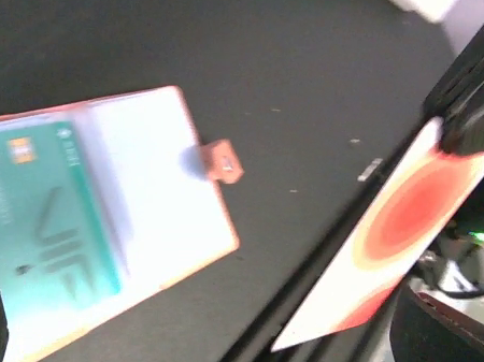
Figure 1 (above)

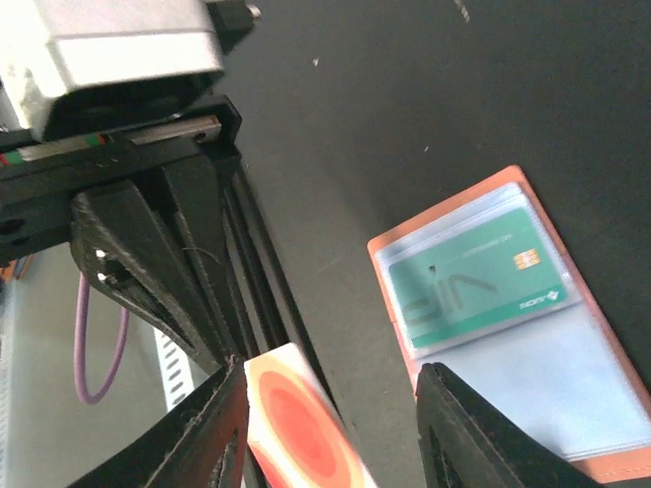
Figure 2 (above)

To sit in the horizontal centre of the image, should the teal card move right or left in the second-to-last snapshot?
right
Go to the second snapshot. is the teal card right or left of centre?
right
